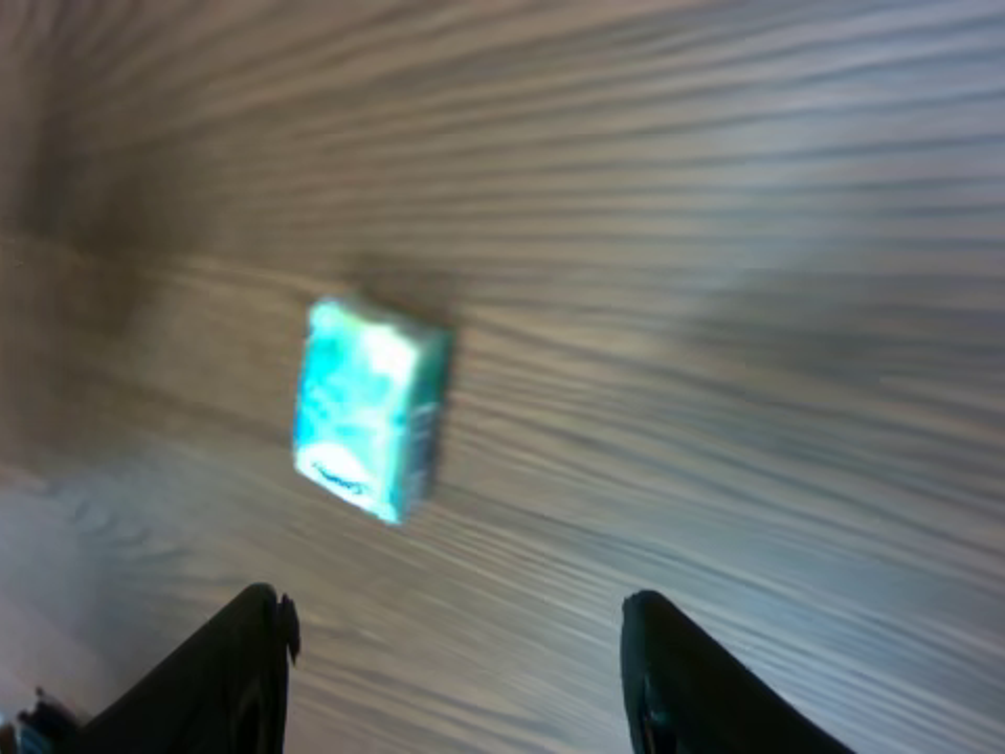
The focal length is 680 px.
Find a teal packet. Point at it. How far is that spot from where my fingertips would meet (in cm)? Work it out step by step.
Where the fingertips would meet: pixel (470, 623), depth ≈ 9.5 cm
Teal packet: pixel (377, 355), depth ≈ 23.7 cm
Forward = object depth - fingertip depth = 23.7 - 9.5 = 14.2 cm
Right of the fingertips ≈ -3.2 cm
Down from the fingertips ≈ -4.1 cm
Straight-line distance = sqrt(forward^2 + right^2 + down^2) = sqrt(14.2^2 + (-3.2)^2 + (-4.1)^2) = 15.1 cm
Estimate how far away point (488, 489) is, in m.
0.259
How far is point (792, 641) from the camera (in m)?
0.212
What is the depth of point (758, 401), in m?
0.202
